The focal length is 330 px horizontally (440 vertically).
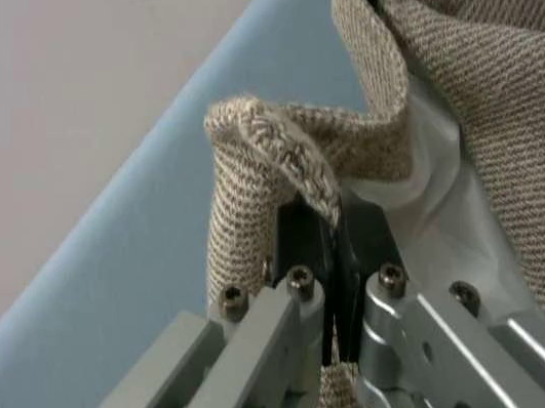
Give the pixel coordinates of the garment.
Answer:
[477,106]

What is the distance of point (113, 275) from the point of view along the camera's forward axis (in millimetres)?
512

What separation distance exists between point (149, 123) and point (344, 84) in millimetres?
373

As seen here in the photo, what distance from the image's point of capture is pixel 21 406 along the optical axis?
1.592 feet

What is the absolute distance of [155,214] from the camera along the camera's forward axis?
1.721 ft

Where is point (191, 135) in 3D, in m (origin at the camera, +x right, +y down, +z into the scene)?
(-0.129, -0.082, 0.538)

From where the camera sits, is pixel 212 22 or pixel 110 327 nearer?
pixel 110 327

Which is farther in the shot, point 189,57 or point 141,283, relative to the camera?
point 189,57

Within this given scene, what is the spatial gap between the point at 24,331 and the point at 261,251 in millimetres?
514

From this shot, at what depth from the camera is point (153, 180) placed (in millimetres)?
527

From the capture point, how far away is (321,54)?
1.921 feet

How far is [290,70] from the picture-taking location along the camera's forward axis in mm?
573

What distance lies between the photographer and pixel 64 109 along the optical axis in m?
0.606

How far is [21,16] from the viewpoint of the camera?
583 mm

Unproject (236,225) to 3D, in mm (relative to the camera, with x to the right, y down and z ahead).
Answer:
(-14, 6, 132)

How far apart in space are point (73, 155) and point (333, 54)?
0.486m

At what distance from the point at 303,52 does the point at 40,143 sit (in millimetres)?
475
